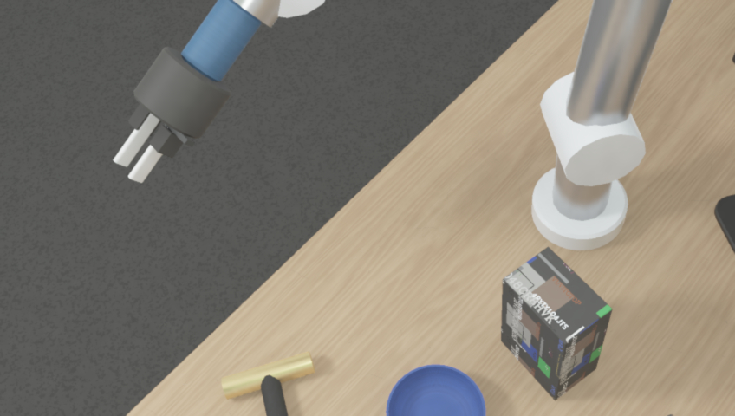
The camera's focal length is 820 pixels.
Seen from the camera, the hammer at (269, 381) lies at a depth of 0.973 m.
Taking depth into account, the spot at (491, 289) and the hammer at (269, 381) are 0.300 m apart.
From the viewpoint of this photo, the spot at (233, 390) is 0.976 m away.
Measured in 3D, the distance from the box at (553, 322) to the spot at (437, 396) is 0.199 m.
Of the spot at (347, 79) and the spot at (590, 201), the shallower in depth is the spot at (590, 201).
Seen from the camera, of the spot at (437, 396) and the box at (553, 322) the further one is the spot at (437, 396).
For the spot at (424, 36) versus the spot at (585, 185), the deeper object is the spot at (424, 36).
